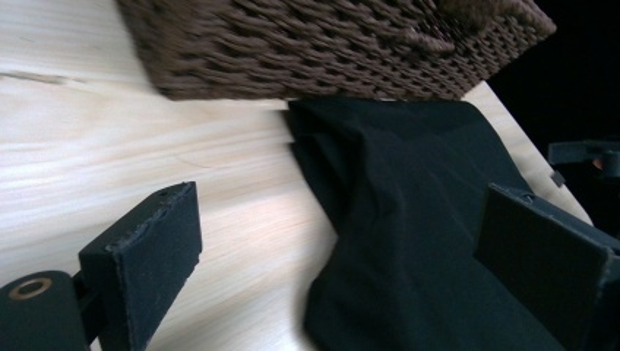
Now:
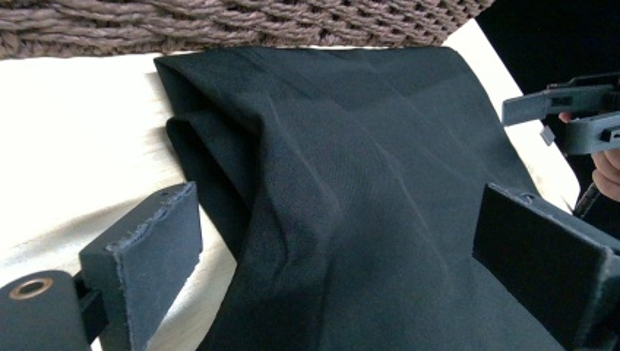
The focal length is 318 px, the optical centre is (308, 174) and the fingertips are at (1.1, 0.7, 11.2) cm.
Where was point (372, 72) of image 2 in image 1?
[412, 116]
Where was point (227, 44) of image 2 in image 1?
[319, 95]
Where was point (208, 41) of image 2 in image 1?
[310, 92]
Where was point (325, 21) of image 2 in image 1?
[378, 81]
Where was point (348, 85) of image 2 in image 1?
[398, 123]
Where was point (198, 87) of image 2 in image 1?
[318, 116]
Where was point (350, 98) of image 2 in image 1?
[401, 132]
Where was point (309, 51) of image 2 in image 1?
[371, 101]
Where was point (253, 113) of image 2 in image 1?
[356, 132]
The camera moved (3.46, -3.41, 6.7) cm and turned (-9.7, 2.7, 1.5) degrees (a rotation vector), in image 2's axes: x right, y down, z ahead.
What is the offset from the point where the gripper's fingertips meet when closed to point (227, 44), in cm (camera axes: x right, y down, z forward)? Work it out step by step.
In image 1: (319, 95)
Lens distortion: small
With the camera's turn undone = (319, 95) rotated by (9.7, -2.7, -1.5) degrees = (301, 35)
Parallax in x = 301 - 227 = 74 px
Pixels from centre = 301 - 308 = -7 px
Depth = (focal length * move right - pixels from centre * move ahead) / parallax = (318 * 3.46 - (-7) * 6.7) / 74 = (1100.28 - (-46.9)) / 74 = 1147.18 / 74 = 15.5 cm
Right of the camera = (x - centre x) * depth / focal length = (227 - 308) * 15.5 / 318 = -3.9 cm
Down from the camera = (y - centre y) * depth / focal length = (44 - 174) * 15.5 / 318 = -6.3 cm
Offset = (right, down, depth) - fingertips = (-3.9, -6.3, 15.5) - (1.1, 0.7, 11.2) = (-5.0, -7.0, 4.3) cm
If I closed now, would that point be between the fingertips? no
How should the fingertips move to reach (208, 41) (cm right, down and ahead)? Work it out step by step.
In image 1: (310, 92)
Lens distortion: small
With the camera's turn undone = (310, 92) rotated by (9.7, -2.7, -1.5) degrees = (292, 31)
Parallax in x = 292 - 208 = 84 px
Pixels from centre = 292 - 308 = -16 px
Depth = (focal length * move right - pixels from centre * move ahead) / parallax = (318 * 3.46 - (-16) * 6.7) / 84 = (1100.28 - (-107.2)) / 84 = 1207.48 / 84 = 14.4 cm
Right of the camera = (x - centre x) * depth / focal length = (208 - 308) * 14.4 / 318 = -4.5 cm
Down from the camera = (y - centre y) * depth / focal length = (41 - 174) * 14.4 / 318 = -6.0 cm
Offset = (right, down, depth) - fingertips = (-4.5, -6.0, 14.4) - (1.1, 0.7, 11.2) = (-5.6, -6.7, 3.2) cm
If I closed now, would that point be between the fingertips? no
